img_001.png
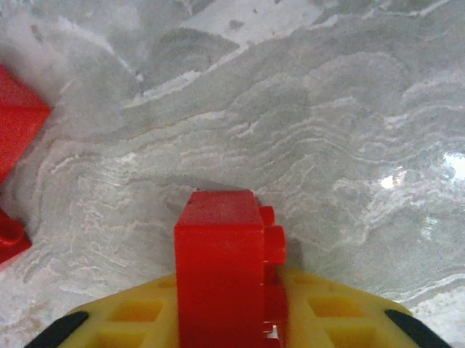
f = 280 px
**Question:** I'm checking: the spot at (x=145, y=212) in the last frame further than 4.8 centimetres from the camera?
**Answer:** Yes.

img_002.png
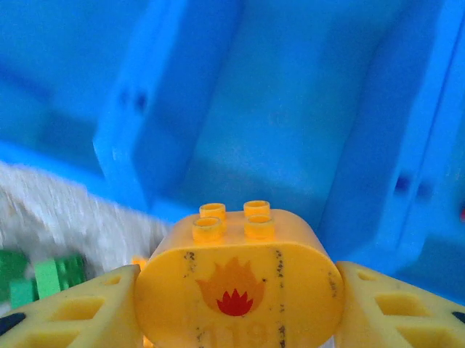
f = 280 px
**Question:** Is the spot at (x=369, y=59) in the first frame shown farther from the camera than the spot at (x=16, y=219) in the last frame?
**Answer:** No.

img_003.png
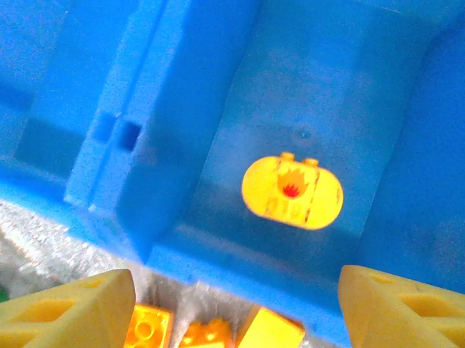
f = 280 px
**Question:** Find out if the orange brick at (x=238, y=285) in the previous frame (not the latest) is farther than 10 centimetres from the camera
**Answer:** No.

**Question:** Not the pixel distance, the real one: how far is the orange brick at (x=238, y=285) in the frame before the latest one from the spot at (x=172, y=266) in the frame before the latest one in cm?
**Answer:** 1.8 centimetres.

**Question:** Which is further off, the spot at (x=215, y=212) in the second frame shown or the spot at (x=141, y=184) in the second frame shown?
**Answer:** The spot at (x=141, y=184) in the second frame shown.

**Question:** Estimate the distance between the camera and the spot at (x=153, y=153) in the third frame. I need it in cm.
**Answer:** 12.3 centimetres.

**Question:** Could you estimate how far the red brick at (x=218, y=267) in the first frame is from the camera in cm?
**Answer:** 6.2 centimetres.

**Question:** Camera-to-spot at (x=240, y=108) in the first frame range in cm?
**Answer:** 8.5 centimetres.

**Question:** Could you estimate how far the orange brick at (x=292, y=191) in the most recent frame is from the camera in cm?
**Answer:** 17.7 centimetres.

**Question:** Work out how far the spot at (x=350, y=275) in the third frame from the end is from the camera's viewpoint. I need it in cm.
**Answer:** 9.2 centimetres.

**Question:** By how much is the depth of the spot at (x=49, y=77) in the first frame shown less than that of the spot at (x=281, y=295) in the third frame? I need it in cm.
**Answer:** 6.7 centimetres.

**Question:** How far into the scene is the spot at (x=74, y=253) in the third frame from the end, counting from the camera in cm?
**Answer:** 9.9 centimetres.

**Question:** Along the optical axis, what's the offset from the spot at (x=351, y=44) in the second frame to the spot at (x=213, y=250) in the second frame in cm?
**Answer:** -18.4 centimetres.

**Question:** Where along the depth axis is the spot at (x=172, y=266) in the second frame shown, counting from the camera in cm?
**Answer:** 7.6 centimetres.

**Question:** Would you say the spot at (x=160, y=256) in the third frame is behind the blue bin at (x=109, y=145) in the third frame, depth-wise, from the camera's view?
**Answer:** Yes.

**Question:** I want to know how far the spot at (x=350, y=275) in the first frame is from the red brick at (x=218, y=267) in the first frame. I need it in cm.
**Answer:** 5.3 centimetres.

